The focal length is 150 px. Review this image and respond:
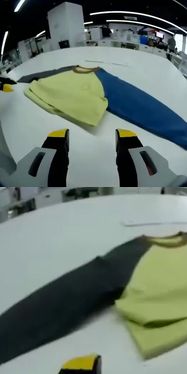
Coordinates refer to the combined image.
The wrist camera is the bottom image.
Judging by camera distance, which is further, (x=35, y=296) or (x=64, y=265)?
(x=64, y=265)

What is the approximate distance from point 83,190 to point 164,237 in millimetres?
4183

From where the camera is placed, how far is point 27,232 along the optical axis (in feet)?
1.870

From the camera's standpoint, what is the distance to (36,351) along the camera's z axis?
0.186 meters

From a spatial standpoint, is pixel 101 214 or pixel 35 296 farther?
pixel 101 214

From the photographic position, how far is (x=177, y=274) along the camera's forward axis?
24.6 centimetres

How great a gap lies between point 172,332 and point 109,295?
0.337 ft

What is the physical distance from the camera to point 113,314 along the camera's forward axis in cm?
21.2

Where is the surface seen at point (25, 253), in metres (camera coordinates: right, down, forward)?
(-0.204, -0.076, 0.414)

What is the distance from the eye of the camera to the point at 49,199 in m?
1.965

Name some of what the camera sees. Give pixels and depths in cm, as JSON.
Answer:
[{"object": "white table", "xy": [20, 245], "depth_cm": 47.8}]

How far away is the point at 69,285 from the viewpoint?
27.1 cm

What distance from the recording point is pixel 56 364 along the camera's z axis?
0.169 metres

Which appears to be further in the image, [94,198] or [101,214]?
[94,198]

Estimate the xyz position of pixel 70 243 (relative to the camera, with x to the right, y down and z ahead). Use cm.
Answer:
(-6.8, -9.9, 41.0)

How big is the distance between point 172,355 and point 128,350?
5.4 cm

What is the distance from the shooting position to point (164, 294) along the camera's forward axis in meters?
0.209

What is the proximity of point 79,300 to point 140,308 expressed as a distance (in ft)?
0.307
